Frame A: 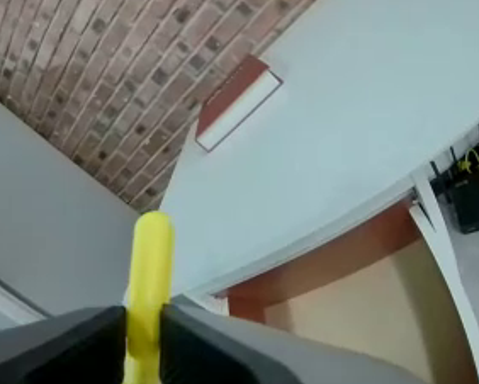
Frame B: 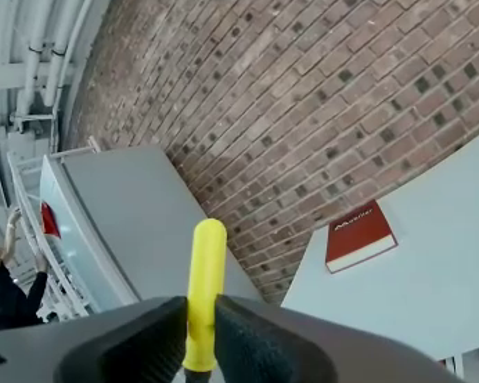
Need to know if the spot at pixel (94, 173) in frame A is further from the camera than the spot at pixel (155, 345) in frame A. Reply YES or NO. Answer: YES
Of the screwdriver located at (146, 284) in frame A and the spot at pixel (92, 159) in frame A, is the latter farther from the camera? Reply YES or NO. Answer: YES
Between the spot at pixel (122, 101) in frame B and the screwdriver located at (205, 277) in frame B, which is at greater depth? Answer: The spot at pixel (122, 101) in frame B
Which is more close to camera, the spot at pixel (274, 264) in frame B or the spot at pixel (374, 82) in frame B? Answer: The spot at pixel (374, 82) in frame B
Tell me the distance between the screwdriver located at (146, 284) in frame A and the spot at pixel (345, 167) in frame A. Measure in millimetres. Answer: 168 millimetres
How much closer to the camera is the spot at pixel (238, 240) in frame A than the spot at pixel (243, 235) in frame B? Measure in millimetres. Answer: 775 millimetres
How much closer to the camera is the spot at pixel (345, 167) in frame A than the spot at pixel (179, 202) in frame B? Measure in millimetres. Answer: 705 millimetres
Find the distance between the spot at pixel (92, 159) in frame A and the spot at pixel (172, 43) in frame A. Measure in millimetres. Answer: 512 millimetres
